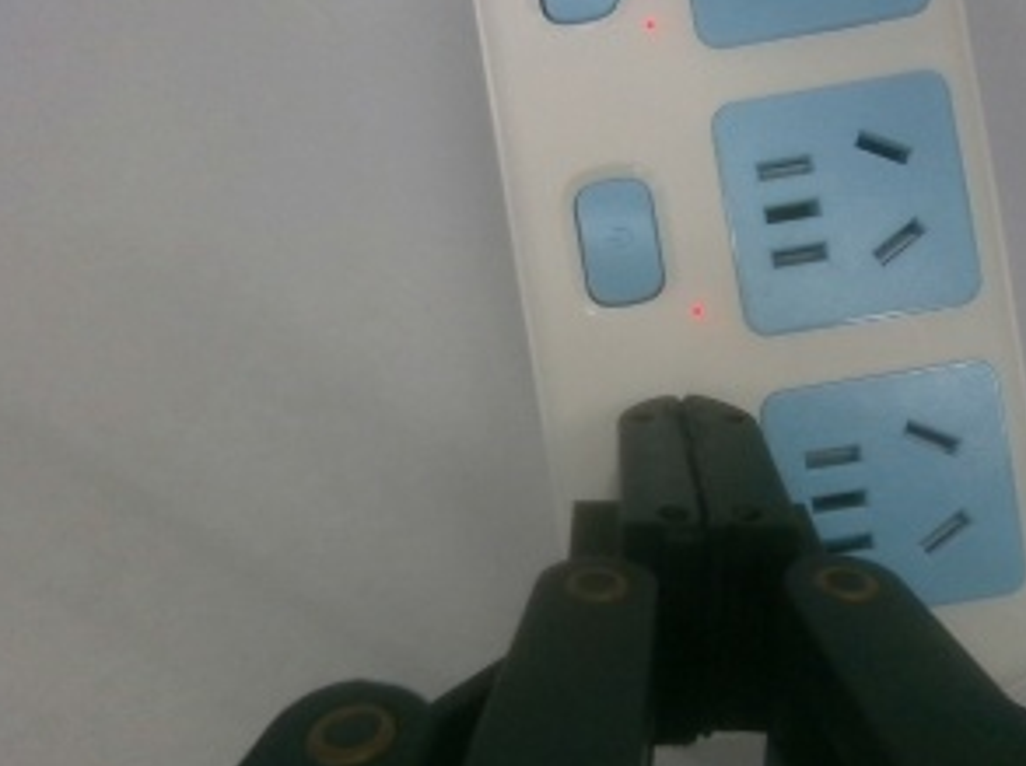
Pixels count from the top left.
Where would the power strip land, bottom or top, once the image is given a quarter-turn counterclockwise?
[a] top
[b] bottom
a
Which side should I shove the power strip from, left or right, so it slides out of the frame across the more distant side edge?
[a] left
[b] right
b
